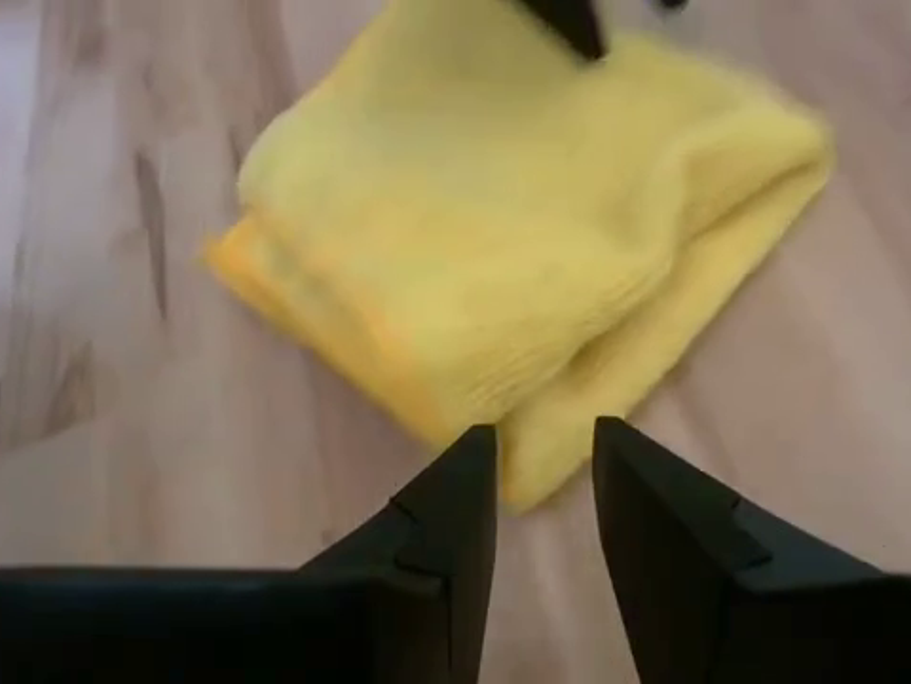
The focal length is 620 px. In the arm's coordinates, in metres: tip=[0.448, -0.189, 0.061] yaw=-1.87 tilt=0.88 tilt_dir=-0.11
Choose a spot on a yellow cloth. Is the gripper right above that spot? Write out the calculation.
Yellow cloth: at (519, 208)
Where the gripper would land: (581, 529)
Offset right in the image ≈ -0.009 m
Offset up in the image ≈ 0.082 m
Image right, in the arm's axes = (cos(yaw), sin(yaw)) = (cos(-1.87), sin(-1.87)) = (-0.295, -0.956)
Image up, in the arm's axes = (-sin(yaw), cos(yaw)) = (0.956, -0.295)
Move = offset right · image right + offset up · image up = -0.009 · (-0.295, -0.956) + 0.082 · (0.956, -0.295) = (0.081, -0.016) m
Target = tip + move = (0.448, -0.189) + (0.081, -0.016) = (0.529, -0.205) m
Distance to move = √(0.081² + (-0.016)²) = 0.083 m
Lined up (within 0.02 m)? 0.083 ≥ 0.02, so no
